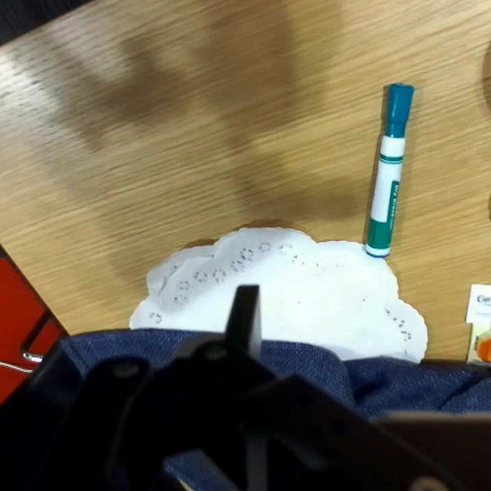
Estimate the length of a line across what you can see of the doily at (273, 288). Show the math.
True size ≈ 22.8 cm
Edges: (152, 270), (414, 309)
Apparent size = √((414 - 152)² + (309 - 270)²) = 265 px
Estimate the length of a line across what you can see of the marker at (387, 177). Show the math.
True size ≈ 12.9 cm
Edges: (376, 256), (402, 84)
Apparent size = √((402 - 376)² + (256 - 84)²) = 174 px
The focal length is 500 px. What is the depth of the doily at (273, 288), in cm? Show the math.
Depth = focal length × true size / apparent size = 500 × 22.8 / 265 = 43.0 cm
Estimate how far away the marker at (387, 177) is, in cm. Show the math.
Depth = focal length × true size / apparent size = 500 × 12.9 / 174 = 37.1 cm
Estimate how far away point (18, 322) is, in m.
1.365
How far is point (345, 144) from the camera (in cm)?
36.7
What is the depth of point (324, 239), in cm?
40.7
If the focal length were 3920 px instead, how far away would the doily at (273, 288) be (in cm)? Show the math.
Depth = focal length × true size / apparent size = 3920 × 22.8 / 265 = 337.3 cm
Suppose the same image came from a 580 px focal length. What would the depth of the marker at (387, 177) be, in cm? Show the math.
Depth = focal length × true size / apparent size = 580 × 12.9 / 174 = 43.0 cm
